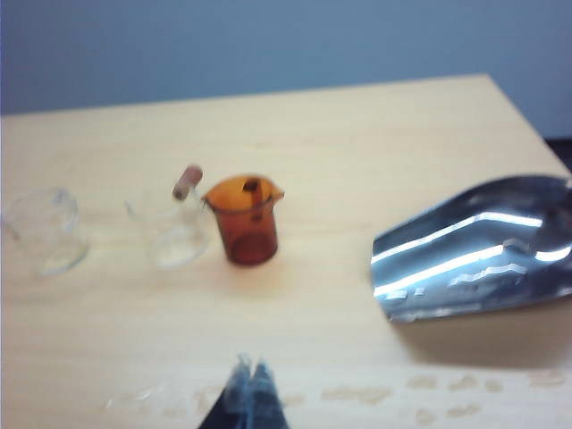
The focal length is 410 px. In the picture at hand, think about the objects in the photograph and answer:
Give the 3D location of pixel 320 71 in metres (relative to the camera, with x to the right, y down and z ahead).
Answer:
(0.048, -0.234, 0.674)

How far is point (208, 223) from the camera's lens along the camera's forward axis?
422 mm

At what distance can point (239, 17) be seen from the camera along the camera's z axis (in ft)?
2.088

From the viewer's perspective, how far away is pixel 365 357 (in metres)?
0.276

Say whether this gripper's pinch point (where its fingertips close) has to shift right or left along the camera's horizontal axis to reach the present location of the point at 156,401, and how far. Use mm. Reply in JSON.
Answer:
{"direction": "left", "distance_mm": 79}

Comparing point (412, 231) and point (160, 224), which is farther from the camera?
point (160, 224)

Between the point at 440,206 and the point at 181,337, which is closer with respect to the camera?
the point at 181,337

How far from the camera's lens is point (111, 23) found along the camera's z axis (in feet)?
2.176

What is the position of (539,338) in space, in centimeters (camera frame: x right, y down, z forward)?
(16.6, 8.4, 27.3)

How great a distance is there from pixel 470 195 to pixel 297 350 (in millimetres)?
187

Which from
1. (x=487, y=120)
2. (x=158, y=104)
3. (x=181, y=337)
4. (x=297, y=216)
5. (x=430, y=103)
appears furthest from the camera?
(x=158, y=104)

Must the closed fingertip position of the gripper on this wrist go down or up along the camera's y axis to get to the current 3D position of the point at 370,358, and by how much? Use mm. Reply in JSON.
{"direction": "down", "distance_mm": 61}

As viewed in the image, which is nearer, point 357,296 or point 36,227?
point 357,296

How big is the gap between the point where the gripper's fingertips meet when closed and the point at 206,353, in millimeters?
213

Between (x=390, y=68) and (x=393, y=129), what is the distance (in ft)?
0.552

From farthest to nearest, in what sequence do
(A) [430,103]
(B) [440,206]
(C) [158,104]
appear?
(C) [158,104] > (A) [430,103] > (B) [440,206]

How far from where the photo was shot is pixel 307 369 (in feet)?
0.898

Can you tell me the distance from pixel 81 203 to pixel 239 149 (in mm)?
205

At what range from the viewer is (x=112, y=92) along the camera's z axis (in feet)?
2.417

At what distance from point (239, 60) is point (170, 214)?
34.9 cm

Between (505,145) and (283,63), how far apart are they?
0.368 m

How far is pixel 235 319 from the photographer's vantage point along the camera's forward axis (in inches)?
12.42

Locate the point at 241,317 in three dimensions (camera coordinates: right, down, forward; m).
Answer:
(-0.038, 0.081, 0.316)

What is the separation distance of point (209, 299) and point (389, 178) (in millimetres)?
237

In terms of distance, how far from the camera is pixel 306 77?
682 millimetres

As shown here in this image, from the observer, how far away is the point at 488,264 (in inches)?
11.90

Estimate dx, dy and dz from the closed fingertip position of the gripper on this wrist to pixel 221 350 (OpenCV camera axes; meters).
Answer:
(-0.041, 0.062, 0.198)
